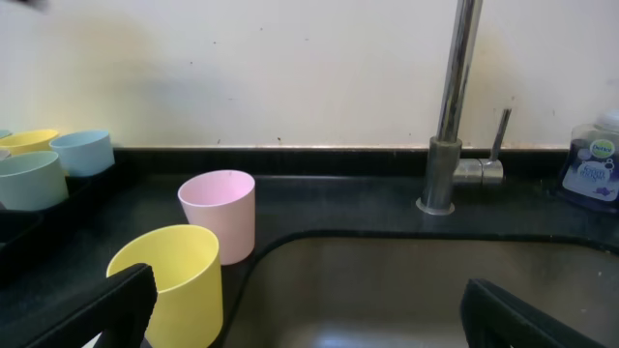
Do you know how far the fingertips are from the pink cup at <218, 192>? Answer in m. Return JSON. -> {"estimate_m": 0.273}
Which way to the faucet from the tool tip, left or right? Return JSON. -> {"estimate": "right"}
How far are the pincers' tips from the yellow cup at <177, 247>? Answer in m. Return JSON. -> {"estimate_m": 0.207}
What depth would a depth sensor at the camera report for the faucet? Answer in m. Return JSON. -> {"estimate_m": 0.383}
